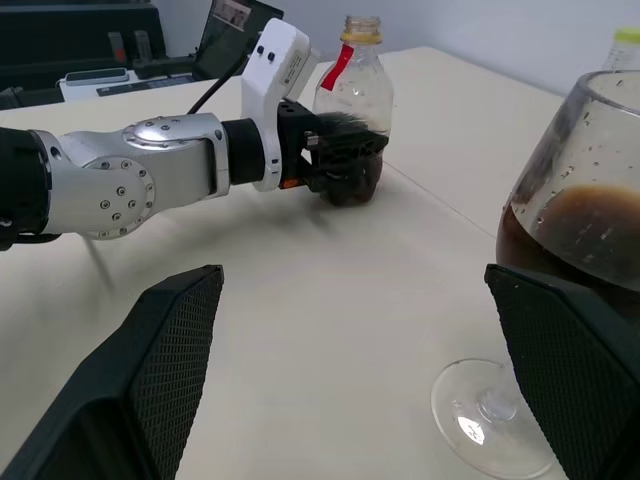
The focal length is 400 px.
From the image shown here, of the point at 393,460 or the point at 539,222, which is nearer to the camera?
the point at 539,222

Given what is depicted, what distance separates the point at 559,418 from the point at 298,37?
25.5 centimetres

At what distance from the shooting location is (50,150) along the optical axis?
0.715ft

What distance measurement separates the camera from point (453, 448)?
0.700ft

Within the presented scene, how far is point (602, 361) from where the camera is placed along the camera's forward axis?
6.3cm

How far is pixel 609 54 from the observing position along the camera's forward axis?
19.56 inches

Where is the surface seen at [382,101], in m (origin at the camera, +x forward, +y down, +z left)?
(0.329, -0.116, -0.056)

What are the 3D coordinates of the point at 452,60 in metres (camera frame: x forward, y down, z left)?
(0.773, -0.355, -0.270)

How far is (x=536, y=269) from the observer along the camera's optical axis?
0.139m

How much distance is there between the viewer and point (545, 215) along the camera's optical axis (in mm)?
135

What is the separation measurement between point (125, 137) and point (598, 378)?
0.876 feet

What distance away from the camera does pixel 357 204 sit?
0.379 metres

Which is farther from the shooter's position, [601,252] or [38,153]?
[38,153]

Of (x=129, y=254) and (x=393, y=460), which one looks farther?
(x=129, y=254)

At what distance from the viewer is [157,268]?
306 mm

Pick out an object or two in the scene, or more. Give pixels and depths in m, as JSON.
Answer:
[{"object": "bottle", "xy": [357, 96], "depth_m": 0.320}]

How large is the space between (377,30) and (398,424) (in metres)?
0.281

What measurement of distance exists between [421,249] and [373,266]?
0.050 m
